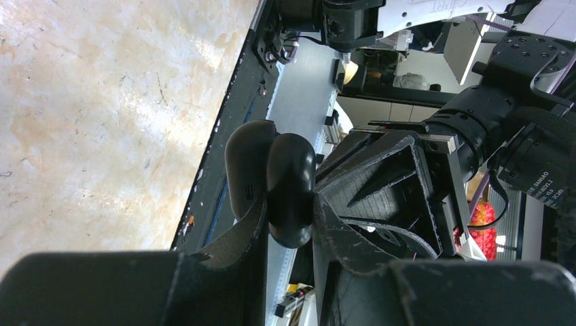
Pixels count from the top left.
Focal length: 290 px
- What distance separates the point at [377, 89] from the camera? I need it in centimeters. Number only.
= 418.8
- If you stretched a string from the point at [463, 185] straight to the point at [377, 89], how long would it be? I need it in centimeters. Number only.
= 427.2
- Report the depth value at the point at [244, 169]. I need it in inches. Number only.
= 5.7
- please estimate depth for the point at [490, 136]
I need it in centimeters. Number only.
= 22.6
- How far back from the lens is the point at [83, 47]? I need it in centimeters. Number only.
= 19.6
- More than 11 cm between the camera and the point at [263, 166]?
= Yes.
